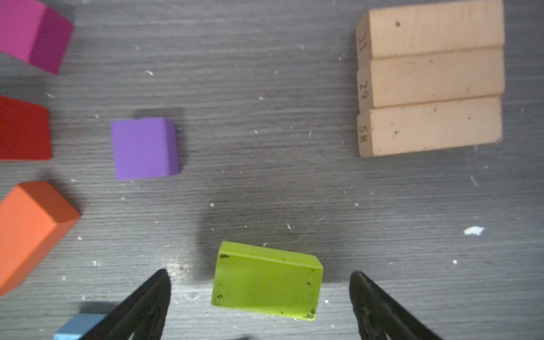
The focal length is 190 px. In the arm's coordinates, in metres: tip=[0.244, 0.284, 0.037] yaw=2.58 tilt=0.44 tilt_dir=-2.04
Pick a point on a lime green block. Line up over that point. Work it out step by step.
Lime green block: at (266, 281)
Where the gripper would land: (260, 267)
Error right in the image ~ 0.003 m
Error up in the image ~ -0.007 m
Image right, in the arm's axes = (cos(yaw), sin(yaw)) = (cos(2.58), sin(2.58)) = (-0.846, 0.533)
Image up, in the arm's axes = (-sin(yaw), cos(yaw)) = (-0.533, -0.846)
Move = error right * image right + error up * image up = 0.003 * (-0.846, 0.533) + (-0.007) * (-0.533, -0.846) = (0.001, 0.008) m
Goal = tip + move = (0.244, 0.284) + (0.001, 0.008) = (0.245, 0.292) m
Distance to move = sqrt(0.001**2 + 0.008**2) = 0.008 m
Lined up before moving (within 0.02 m)? 0.008 < 0.02, so yes
